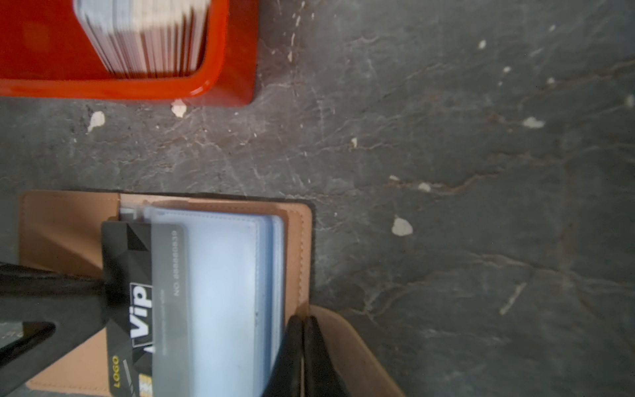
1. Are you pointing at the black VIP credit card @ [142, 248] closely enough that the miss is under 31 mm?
No.
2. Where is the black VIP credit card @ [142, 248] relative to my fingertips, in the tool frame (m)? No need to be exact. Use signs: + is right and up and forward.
(-0.07, 0.02, 0.02)
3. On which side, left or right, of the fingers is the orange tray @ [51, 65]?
left
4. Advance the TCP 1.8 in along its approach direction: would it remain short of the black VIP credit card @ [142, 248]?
No.
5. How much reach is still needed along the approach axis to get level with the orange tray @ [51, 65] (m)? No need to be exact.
0.04
